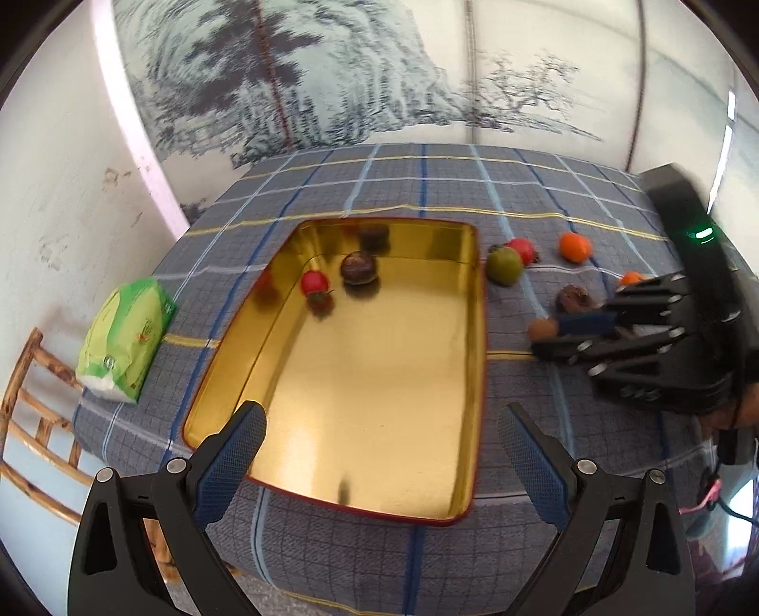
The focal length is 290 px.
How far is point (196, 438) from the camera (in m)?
0.153
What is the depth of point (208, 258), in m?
0.350
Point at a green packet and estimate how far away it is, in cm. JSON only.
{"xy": [141, 323], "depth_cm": 22.7}
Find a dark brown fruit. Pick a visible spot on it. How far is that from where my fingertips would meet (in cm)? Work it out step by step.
Where the fingertips would meet: pixel (380, 396), depth ≈ 13.1 cm
Dark brown fruit: pixel (359, 266), depth ≈ 26.2 cm
Forward = object depth − fingertip depth = 26.2 − 13.1 = 13.1 cm
Right of the fingertips ≈ -1.9 cm
Down from the fingertips ≈ -8.4 cm
Distance = √(forward² + right² + down²) = √(13.1² + (-1.9)² + (-8.4)²) = 15.7 cm
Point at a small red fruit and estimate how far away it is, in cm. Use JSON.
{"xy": [525, 249], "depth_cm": 25.7}
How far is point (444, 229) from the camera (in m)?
0.256
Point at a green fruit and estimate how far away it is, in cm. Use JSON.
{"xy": [504, 266], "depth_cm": 23.9}
